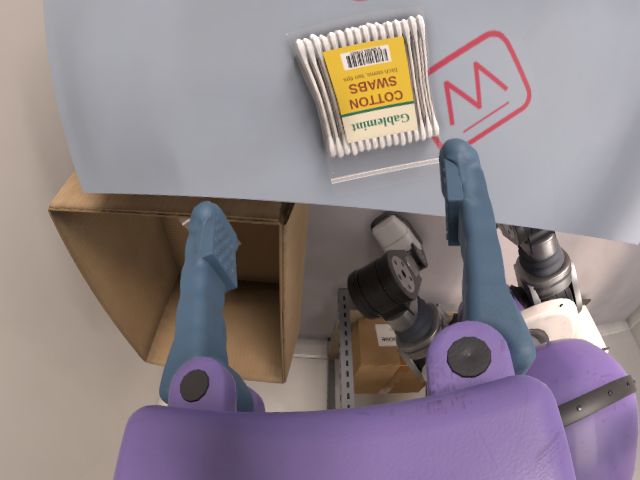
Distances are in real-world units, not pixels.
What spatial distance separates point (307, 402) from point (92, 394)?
0.863m

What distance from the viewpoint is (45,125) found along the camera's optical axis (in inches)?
17.05

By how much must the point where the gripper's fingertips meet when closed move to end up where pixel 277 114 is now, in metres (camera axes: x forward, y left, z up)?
(0.038, 0.030, 0.056)

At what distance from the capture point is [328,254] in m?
1.017

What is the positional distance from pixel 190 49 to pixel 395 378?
116.1cm

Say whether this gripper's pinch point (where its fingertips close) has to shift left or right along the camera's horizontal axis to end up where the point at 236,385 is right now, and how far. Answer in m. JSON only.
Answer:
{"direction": "left", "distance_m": 0.026}

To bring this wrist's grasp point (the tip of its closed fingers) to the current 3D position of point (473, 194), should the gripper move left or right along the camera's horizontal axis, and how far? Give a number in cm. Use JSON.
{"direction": "right", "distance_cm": 4.8}

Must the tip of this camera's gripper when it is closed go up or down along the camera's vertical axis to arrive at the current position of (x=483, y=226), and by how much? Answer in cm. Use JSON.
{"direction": "down", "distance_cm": 1.7}

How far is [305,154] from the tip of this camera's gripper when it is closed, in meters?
0.068

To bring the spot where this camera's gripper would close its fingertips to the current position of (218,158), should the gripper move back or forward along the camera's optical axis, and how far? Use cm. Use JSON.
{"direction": "forward", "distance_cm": 5.8}

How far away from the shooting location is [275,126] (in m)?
0.177

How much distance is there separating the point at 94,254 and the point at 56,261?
38.1 cm

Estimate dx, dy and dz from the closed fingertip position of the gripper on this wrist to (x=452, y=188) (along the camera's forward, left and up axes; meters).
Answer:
(-0.040, -0.041, -0.004)

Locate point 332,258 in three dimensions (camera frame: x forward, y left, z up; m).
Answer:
(1.030, -0.043, -0.064)

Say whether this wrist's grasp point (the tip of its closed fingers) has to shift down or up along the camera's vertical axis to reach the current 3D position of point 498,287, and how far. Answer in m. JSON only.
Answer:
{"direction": "down", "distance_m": 0.033}

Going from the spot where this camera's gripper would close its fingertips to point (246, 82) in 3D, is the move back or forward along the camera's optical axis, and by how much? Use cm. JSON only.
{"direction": "forward", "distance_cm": 2.4}

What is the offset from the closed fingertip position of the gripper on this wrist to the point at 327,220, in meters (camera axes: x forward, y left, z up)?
(0.786, -0.019, 0.039)

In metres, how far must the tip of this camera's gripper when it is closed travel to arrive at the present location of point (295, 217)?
0.165

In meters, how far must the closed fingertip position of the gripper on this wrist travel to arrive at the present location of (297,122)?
0.069

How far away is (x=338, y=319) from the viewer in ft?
3.468
